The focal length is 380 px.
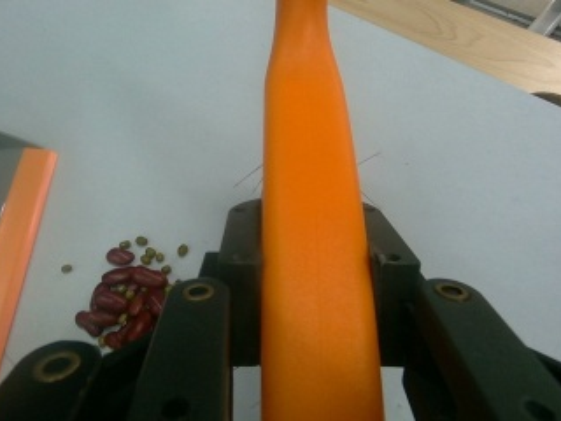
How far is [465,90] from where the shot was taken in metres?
0.25

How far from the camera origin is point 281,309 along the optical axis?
0.245 feet

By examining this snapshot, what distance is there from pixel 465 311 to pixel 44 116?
9.89 inches

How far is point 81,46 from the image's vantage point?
0.26m

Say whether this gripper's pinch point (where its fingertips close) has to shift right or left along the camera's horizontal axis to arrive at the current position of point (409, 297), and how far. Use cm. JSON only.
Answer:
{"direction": "right", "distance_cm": 2.1}

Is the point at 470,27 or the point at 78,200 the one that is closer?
the point at 78,200

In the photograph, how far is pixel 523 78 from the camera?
0.933 feet

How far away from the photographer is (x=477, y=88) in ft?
0.81

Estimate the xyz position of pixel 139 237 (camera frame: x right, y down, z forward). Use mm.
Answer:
(-70, 13, 187)

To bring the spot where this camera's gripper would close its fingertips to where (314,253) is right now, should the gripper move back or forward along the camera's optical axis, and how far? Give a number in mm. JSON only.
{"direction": "back", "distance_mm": 32}

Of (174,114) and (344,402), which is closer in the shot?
(344,402)

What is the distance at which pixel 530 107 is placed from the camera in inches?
9.47

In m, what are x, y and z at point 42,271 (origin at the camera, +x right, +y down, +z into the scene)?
(-0.115, 0.029, 0.179)

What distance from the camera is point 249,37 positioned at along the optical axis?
0.27 meters

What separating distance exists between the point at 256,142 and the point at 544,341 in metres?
0.17

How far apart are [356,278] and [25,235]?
0.18m

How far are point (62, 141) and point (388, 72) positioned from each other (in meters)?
0.21

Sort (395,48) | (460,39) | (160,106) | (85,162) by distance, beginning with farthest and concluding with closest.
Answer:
(460,39) > (395,48) > (160,106) > (85,162)

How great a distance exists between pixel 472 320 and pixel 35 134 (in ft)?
0.81

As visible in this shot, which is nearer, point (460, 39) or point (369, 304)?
point (369, 304)

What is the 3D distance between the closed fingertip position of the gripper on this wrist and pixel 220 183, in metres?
0.10

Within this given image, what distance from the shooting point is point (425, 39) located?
0.992 feet

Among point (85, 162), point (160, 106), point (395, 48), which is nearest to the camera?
point (85, 162)

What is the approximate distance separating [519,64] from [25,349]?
363 mm

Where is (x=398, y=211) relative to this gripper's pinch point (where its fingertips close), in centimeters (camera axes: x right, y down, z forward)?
(5.6, -0.6, 8.8)

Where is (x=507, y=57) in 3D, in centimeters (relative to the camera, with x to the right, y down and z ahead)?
(17.4, -11.8, 29.6)

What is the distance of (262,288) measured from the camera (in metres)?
0.08
